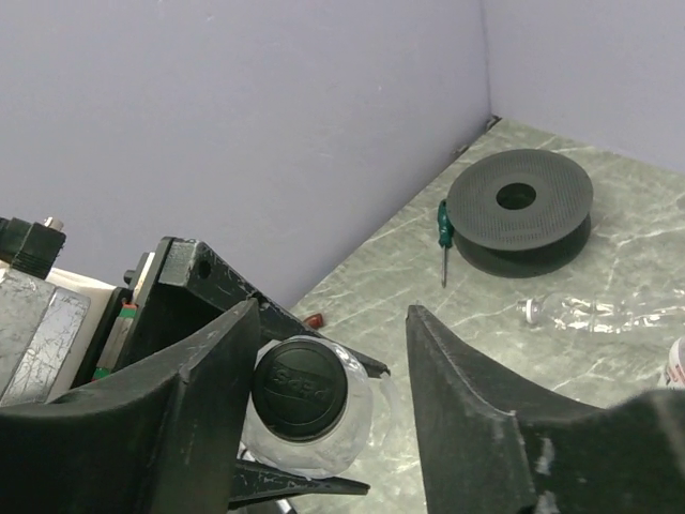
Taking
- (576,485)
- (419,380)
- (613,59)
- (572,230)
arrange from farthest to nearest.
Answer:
(613,59) → (572,230) → (419,380) → (576,485)

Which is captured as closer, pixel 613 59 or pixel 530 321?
pixel 530 321

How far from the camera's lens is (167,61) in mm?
512

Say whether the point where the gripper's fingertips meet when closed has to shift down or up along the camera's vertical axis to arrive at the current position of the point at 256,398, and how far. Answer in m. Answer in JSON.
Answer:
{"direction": "down", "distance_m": 0.024}

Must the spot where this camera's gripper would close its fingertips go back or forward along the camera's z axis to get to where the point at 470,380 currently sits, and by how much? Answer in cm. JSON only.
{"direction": "back", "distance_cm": 6.6}

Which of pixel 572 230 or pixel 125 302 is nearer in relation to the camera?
pixel 125 302

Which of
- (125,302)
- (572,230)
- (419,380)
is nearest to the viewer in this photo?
(419,380)

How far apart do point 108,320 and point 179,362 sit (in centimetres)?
9.5

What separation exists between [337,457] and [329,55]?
0.577 meters

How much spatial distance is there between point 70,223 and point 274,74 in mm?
303

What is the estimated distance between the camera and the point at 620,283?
0.596 m

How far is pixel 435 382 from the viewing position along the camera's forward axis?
8.6cm

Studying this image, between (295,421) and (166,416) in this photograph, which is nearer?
(166,416)

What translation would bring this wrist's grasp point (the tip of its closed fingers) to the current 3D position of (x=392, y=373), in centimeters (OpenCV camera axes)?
(7.1, 13.9, 48.0)

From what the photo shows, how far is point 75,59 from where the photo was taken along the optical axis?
1.510 ft

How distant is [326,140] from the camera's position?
0.688m

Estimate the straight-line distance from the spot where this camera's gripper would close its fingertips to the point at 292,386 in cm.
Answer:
2.5

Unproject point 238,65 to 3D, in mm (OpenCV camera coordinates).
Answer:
(-126, -232, 562)

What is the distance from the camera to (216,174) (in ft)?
1.984

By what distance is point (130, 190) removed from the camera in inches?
21.53

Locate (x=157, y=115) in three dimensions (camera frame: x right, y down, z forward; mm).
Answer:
(-210, -162, 529)

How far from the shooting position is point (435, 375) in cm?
8.8

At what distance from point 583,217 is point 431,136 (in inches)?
12.47

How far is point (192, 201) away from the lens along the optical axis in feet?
1.970

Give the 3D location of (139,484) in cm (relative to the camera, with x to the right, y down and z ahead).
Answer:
(-2.8, 3.2, 6.5)

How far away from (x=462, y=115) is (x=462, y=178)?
198 millimetres

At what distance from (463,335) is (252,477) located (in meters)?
0.477
